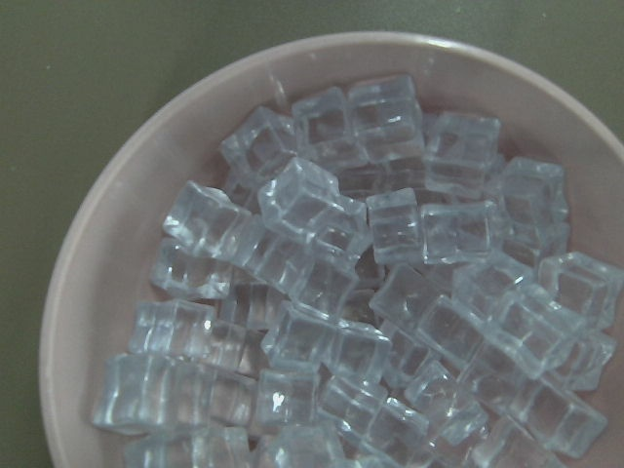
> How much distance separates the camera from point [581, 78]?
23.8 cm
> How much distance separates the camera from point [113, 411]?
14.8 cm
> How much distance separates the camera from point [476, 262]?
16.7 cm
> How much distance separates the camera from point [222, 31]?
22.8 cm
